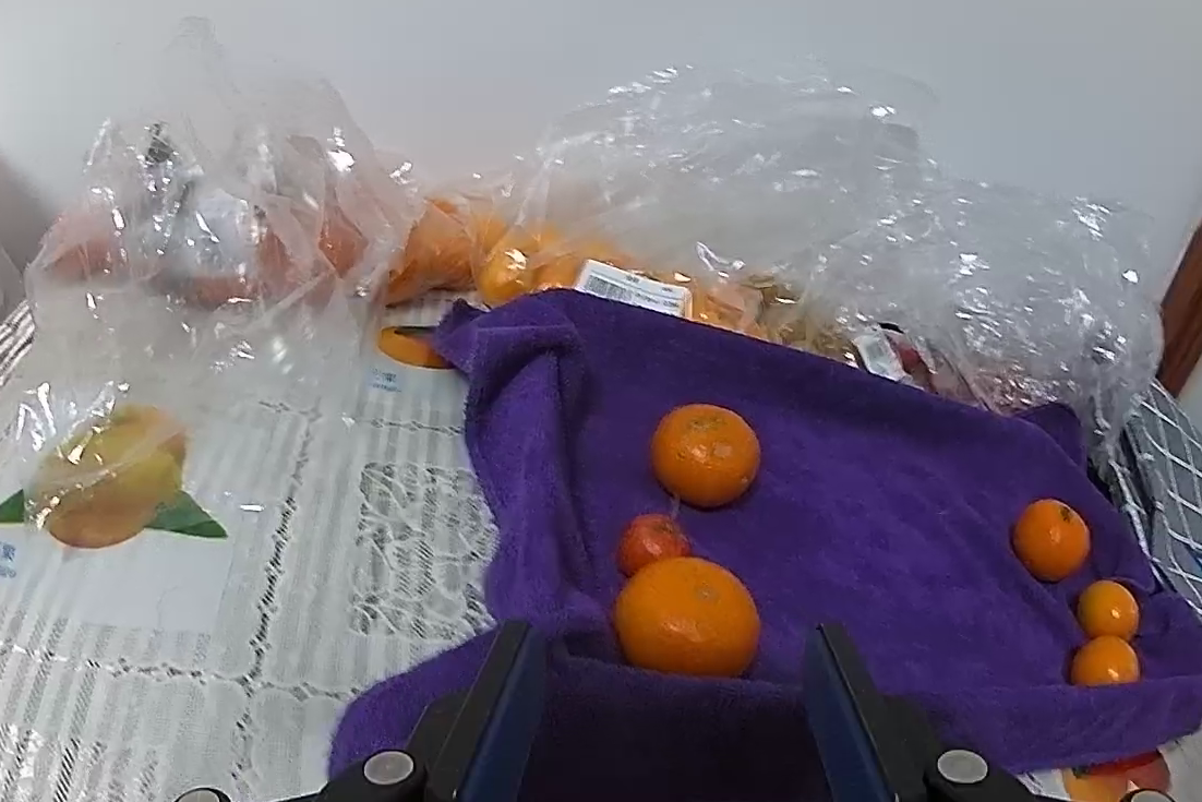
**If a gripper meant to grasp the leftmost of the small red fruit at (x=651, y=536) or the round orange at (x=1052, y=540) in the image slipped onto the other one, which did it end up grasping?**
The round orange.

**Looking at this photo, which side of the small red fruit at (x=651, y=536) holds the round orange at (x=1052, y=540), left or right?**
Right.

